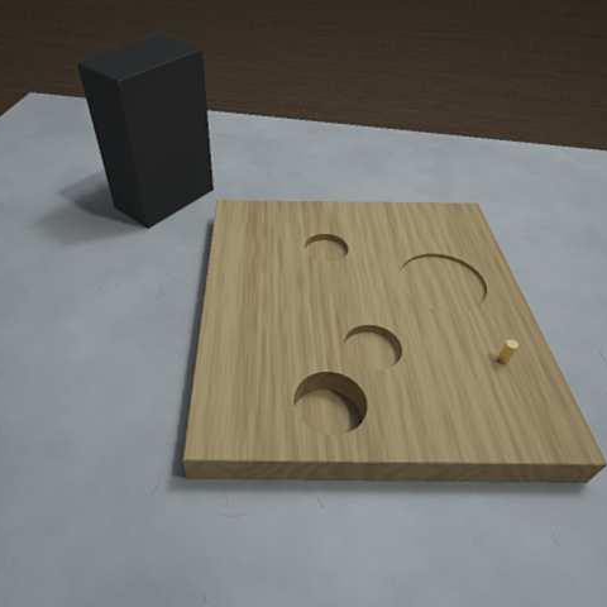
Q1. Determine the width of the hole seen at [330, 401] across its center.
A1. About 3.5 centimetres

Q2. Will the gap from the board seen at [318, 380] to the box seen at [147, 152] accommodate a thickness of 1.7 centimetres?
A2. Yes

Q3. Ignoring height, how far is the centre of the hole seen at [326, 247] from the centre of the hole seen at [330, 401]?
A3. About 11.3 centimetres

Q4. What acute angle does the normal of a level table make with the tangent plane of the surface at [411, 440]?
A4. About 90°

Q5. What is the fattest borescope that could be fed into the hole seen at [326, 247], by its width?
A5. About 2.8 centimetres

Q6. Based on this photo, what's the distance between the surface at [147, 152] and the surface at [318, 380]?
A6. About 18.3 centimetres

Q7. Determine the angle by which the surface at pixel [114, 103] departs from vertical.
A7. About 0°

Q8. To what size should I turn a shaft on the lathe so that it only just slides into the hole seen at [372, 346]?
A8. About 3.0 centimetres

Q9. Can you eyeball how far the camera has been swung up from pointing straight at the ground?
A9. About 44°

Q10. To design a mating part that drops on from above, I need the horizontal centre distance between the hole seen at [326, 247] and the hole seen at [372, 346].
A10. About 8.1 centimetres

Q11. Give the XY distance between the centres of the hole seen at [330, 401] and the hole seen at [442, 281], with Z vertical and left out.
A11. About 11.1 centimetres

